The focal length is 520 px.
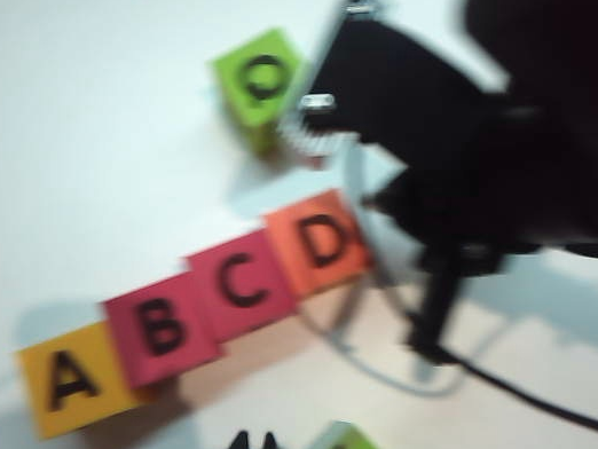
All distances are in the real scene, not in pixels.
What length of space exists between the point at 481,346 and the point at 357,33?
0.22 metres

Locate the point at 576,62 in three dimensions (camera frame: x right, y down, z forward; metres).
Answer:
(0.064, -0.037, 0.121)

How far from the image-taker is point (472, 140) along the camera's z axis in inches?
8.33

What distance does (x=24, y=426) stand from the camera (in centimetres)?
31.9

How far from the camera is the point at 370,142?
0.21 metres

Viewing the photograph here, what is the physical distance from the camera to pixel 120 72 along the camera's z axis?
0.38 m

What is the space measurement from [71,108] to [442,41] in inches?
10.72

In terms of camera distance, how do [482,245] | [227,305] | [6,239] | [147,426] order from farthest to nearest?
[6,239]
[147,426]
[227,305]
[482,245]

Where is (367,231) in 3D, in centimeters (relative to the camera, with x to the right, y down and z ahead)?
(4.7, 0.5, 35.3)

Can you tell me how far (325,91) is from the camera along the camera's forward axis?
0.663 ft

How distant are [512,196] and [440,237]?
0.126 feet

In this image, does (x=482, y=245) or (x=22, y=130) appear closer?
(x=482, y=245)

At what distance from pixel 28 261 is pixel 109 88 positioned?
13.2cm

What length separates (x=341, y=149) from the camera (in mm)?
369

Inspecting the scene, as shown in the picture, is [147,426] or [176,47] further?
[176,47]

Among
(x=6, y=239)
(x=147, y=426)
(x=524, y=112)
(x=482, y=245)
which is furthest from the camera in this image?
(x=6, y=239)

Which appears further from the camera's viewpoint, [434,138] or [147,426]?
[147,426]

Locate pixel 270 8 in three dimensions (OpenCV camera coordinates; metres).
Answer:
(-0.021, -0.161, 0.396)

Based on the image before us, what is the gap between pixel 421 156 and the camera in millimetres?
208

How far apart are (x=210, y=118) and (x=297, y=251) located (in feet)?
0.43

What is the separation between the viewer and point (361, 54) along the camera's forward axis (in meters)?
0.20

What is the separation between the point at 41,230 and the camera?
349mm
